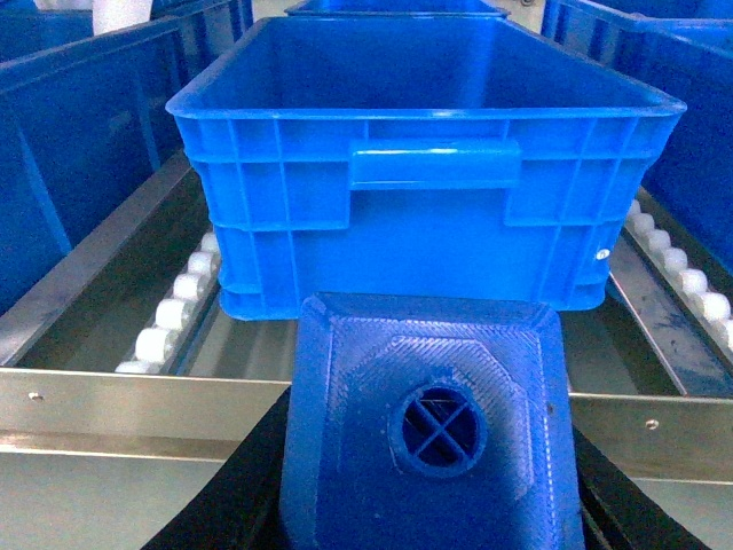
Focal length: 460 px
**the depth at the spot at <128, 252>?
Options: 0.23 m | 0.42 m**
0.42 m

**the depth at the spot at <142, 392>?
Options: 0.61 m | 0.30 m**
0.30 m

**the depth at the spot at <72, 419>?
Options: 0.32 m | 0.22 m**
0.32 m

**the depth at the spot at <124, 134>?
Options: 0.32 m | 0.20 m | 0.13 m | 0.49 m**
0.49 m

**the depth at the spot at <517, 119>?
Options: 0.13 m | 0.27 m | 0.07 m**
0.27 m

